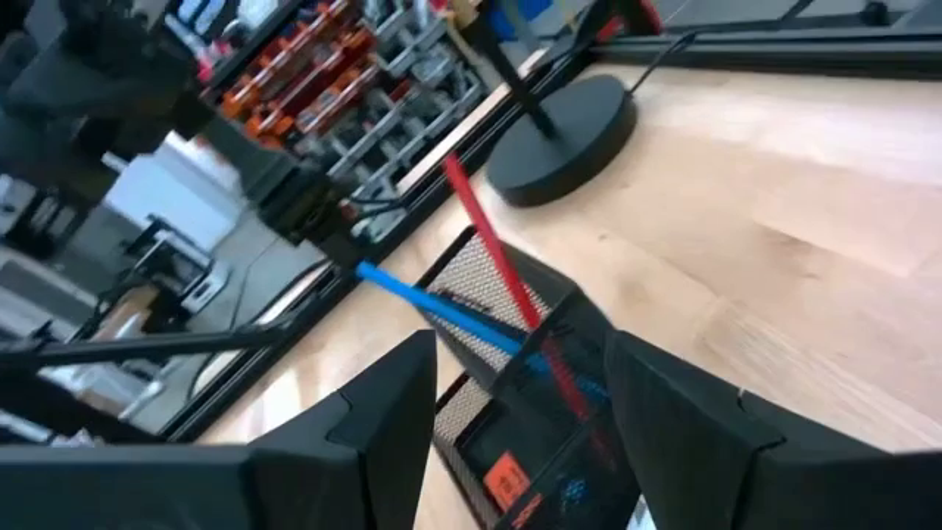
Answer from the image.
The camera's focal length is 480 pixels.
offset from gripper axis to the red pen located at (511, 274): Right by 0.7 cm, then down by 2.5 cm.
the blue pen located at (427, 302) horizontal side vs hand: Left.
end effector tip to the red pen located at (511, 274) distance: 11.3 cm.
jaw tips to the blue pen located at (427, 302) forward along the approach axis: 12.3 cm.
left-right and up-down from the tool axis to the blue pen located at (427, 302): Left by 3.4 cm, then down by 4.6 cm.
